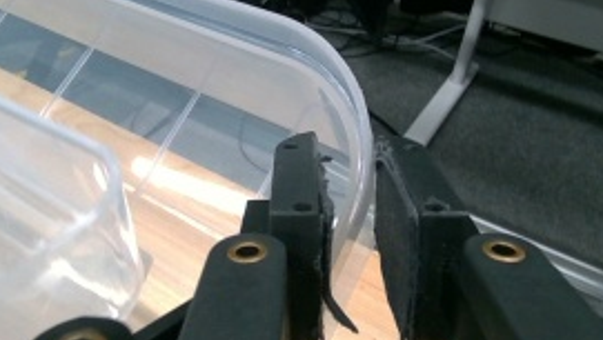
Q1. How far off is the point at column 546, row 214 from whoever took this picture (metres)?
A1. About 1.2 meters

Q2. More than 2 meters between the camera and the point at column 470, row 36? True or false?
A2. False

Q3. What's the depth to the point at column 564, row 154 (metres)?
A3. About 1.4 meters

